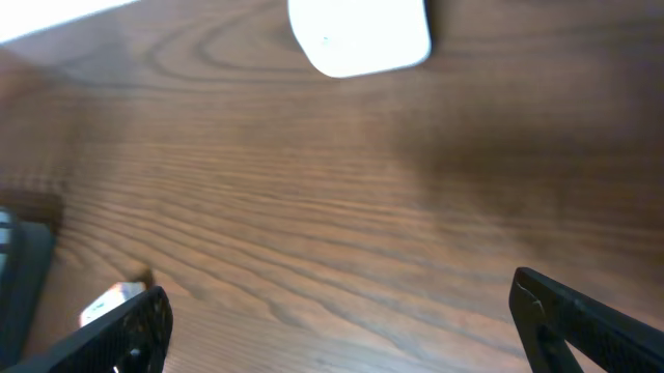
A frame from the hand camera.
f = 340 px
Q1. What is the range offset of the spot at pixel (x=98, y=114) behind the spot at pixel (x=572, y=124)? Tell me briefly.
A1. 0.222 m.

